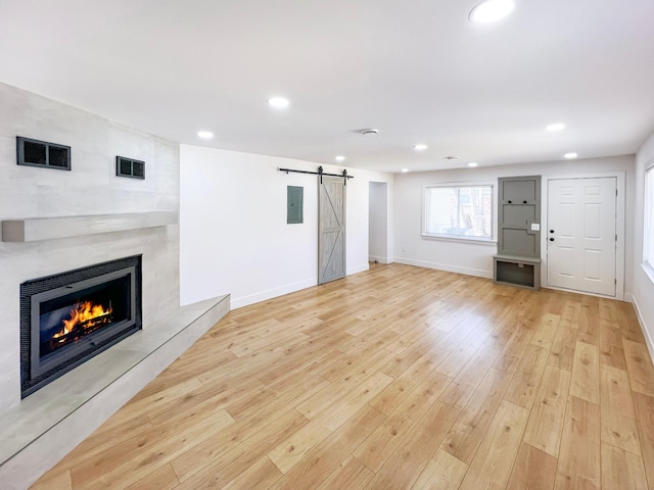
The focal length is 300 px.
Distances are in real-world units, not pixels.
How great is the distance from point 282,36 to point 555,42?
1.30 m

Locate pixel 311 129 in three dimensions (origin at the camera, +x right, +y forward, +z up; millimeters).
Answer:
(-163, 3129, 1194)

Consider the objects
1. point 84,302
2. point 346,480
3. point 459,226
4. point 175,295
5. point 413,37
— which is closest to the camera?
point 413,37

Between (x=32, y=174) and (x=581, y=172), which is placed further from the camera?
(x=581, y=172)

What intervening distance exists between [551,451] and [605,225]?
4.80m

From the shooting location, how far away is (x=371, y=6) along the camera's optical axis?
1.20 m

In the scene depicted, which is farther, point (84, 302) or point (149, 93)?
point (84, 302)

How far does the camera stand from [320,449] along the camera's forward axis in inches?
76.7

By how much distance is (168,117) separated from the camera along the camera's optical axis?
8.98 feet

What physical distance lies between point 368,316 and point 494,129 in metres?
2.73

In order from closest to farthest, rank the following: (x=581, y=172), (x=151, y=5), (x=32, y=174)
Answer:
(x=151, y=5), (x=32, y=174), (x=581, y=172)

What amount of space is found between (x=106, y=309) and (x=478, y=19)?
3.59 metres

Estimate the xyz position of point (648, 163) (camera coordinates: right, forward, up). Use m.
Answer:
(3.70, 3.50, 0.94)

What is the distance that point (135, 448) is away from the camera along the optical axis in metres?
1.96

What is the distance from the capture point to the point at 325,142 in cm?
380

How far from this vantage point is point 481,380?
8.98ft

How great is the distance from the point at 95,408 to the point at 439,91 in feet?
10.7

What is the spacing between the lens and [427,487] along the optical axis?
5.52ft

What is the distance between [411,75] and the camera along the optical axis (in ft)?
6.01

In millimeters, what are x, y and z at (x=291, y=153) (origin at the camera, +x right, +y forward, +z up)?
(-543, 4680, 1408)

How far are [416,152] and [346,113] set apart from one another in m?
2.27

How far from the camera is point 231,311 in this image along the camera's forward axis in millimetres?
4449

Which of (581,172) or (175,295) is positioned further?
(581,172)
